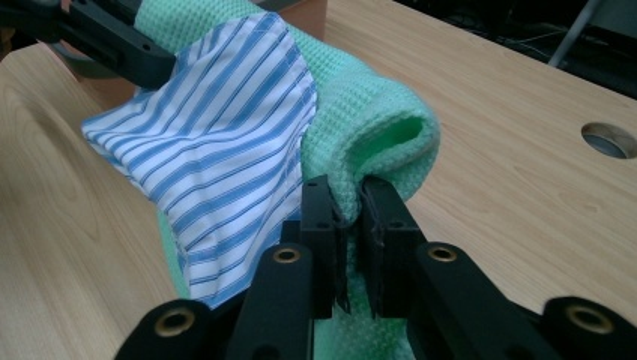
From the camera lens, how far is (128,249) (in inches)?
9.13

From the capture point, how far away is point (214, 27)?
0.128 m

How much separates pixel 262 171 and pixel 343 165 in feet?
0.098

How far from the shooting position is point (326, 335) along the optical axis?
0.282ft

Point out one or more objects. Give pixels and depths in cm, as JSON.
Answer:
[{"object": "striped cloth", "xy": [218, 158], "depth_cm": 11.3}, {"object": "green cloth", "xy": [376, 128], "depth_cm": 9.2}]

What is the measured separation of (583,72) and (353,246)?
6.441 ft

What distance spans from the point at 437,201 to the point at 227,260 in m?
0.206

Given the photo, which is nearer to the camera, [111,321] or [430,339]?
[430,339]

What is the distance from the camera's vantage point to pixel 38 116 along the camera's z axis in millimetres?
322

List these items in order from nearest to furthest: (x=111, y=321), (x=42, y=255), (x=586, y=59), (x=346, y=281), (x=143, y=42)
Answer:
(x=346, y=281) < (x=143, y=42) < (x=111, y=321) < (x=42, y=255) < (x=586, y=59)

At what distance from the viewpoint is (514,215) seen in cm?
25.5

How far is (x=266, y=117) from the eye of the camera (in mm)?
121

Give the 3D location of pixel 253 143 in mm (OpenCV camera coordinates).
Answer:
(-23, -13, 117)

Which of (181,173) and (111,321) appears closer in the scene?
(181,173)

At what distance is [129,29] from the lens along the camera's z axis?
5.40 inches

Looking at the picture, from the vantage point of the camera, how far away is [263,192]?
10.6 cm

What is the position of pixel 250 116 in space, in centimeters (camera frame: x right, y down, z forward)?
(-2.6, -2.4, 12.4)

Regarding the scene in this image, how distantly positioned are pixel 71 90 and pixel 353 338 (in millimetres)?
402
